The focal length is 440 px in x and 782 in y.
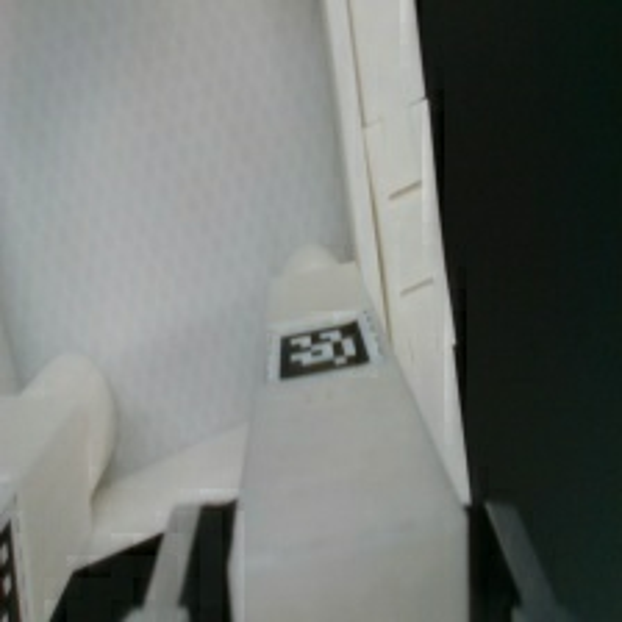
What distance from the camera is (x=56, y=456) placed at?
14.0 cm

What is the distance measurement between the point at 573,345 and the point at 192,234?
0.163 metres

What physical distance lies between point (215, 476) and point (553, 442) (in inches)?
5.79

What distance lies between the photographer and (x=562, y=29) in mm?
172

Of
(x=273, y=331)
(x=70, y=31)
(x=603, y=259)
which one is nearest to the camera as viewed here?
(x=273, y=331)

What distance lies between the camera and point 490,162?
0.178 meters

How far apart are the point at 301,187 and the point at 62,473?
10.0 centimetres

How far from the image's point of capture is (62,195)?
0.170m

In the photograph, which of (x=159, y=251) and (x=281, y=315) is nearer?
(x=281, y=315)

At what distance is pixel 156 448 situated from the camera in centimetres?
18.5

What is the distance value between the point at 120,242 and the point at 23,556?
0.245 feet

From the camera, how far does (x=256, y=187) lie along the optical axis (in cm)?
17.3

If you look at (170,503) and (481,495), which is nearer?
(170,503)

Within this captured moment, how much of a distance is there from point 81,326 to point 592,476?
0.224m

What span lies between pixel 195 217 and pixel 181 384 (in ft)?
0.131

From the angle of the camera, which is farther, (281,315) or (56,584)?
(56,584)

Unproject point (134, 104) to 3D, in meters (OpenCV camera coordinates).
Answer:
(-0.068, -0.043, 0.167)

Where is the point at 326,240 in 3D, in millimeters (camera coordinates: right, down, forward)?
(4, -15, 177)

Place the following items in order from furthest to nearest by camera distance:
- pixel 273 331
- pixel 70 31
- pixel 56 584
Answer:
pixel 70 31, pixel 56 584, pixel 273 331

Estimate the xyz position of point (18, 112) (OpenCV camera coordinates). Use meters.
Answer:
(-0.112, -0.041, 0.165)

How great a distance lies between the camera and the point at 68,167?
0.169 metres

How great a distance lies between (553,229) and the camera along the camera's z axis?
0.599ft

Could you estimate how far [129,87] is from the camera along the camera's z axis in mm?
166
